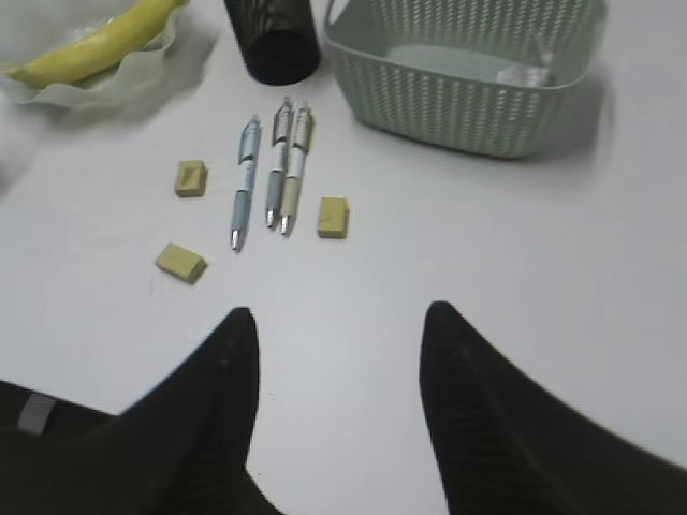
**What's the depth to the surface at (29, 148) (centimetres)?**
The camera is 48.4 cm from the surface at (29, 148).

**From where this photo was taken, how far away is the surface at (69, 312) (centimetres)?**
38.8 cm or so.

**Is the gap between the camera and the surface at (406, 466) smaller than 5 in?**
no

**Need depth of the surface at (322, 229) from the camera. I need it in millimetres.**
Roughly 395 mm from the viewpoint.

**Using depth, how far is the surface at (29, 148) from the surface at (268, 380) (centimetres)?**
Straight line: 32.5 cm.

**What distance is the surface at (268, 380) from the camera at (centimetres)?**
It's 34.7 cm away.

